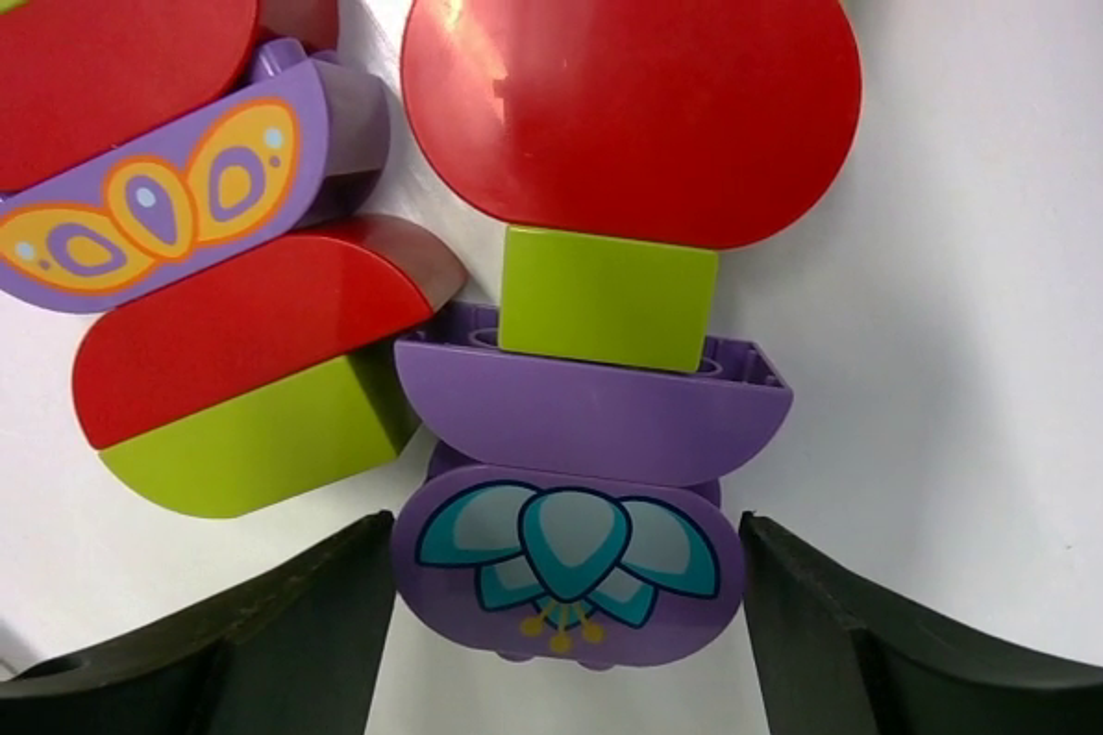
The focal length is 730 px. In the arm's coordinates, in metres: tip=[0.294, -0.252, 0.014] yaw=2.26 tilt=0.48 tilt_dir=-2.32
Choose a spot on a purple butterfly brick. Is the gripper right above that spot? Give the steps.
Purple butterfly brick: at (160, 197)
Spot straight below the gripper: (566, 535)
Error right in the picture ≈ -0.054 m
Error up in the picture ≈ 0.068 m
Picture right, in the arm's axes = (cos(yaw), sin(yaw)) = (cos(2.26), sin(2.26)) = (-0.636, 0.772)
Picture up, in the arm's axes = (-sin(yaw), cos(yaw)) = (-0.772, -0.636)
Move = error right × picture right + error up × picture up = -0.054 × (-0.636, 0.772) + 0.068 × (-0.772, -0.636) = (-0.018, -0.085) m
Target = tip + move = (0.294, -0.252) + (-0.018, -0.085) = (0.276, -0.337) m
Distance to move = √((-0.018)² + (-0.085)²) = 0.087 m
Lined up (within 0.02 m)? 0.087 ≥ 0.02, so no
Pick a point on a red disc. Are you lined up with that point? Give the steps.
Red disc: at (632, 113)
Spot straight below the gripper: (566, 535)
Error right in the picture ≈ 0.013 m
Error up in the picture ≈ 0.077 m
Picture right, in the arm's axes = (cos(yaw), sin(yaw)) = (cos(2.26), sin(2.26)) = (-0.636, 0.772)
Picture up, in the arm's axes = (-sin(yaw), cos(yaw)) = (-0.772, -0.636)
Move = error right × picture right + error up × picture up = 0.013 × (-0.636, 0.772) + 0.077 × (-0.772, -0.636) = (-0.068, -0.039) m
Target = tip + move = (0.294, -0.252) + (-0.068, -0.039) = (0.226, -0.291) m
Distance to move = √((-0.068)² + (-0.039)²) = 0.078 m
Lined up (within 0.02 m)? 0.078 ≥ 0.02, so no
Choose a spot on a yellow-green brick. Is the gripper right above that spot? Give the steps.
Yellow-green brick: at (606, 298)
Spot straight below the gripper: (566, 535)
Error right in the picture ≈ 0.010 m
Error up in the picture ≈ 0.053 m
Picture right, in the arm's axes = (cos(yaw), sin(yaw)) = (cos(2.26), sin(2.26)) = (-0.636, 0.772)
Picture up, in the arm's axes = (-sin(yaw), cos(yaw)) = (-0.772, -0.636)
Move = error right × picture right + error up × picture up = 0.010 × (-0.636, 0.772) + 0.053 × (-0.772, -0.636) = (-0.047, -0.026) m
Target = tip + move = (0.294, -0.252) + (-0.047, -0.026) = (0.247, -0.278) m
Distance to move = √((-0.047)² + (-0.026)²) = 0.054 m
Lined up (within 0.02 m)? 0.054 ≥ 0.02, so no
